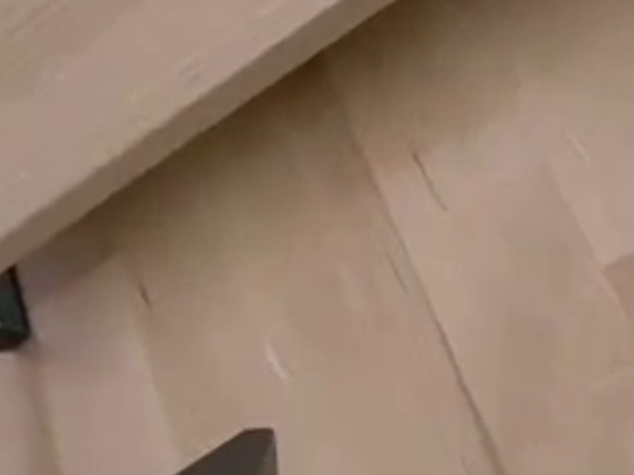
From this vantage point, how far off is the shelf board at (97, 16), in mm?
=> 271 millimeters
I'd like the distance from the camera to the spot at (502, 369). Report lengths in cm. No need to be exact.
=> 22 centimeters
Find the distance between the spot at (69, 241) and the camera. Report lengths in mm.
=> 311 millimeters
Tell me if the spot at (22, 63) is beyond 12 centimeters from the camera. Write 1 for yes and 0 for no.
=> 1
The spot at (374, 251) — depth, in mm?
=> 254 millimeters
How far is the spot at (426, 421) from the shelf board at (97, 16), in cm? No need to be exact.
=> 16 centimeters
